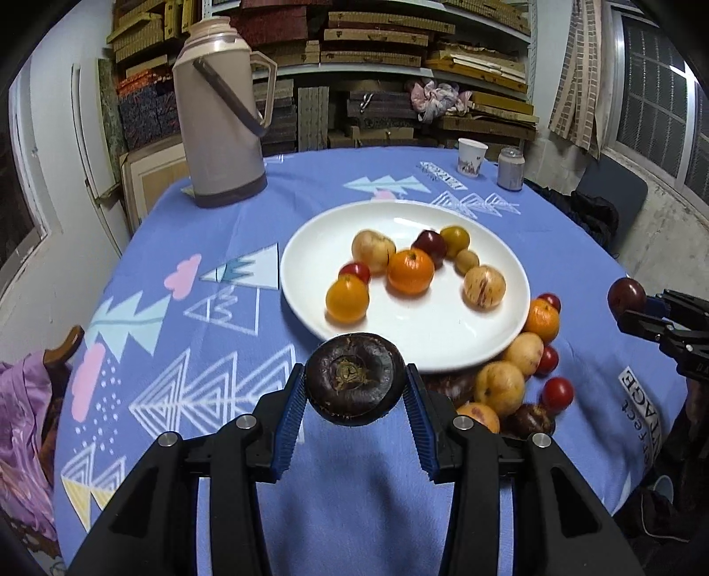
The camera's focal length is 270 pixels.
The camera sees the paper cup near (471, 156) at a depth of 52.3 cm.
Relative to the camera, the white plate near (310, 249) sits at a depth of 29.7 cm.
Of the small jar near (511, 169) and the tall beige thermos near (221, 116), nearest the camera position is the tall beige thermos.
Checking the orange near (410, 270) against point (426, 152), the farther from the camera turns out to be point (426, 152).
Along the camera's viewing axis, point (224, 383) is 20.3 cm out.
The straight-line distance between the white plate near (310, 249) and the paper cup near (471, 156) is 47.8 cm.
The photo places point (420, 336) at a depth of 23.4 cm.
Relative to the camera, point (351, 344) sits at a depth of 11.4 cm.
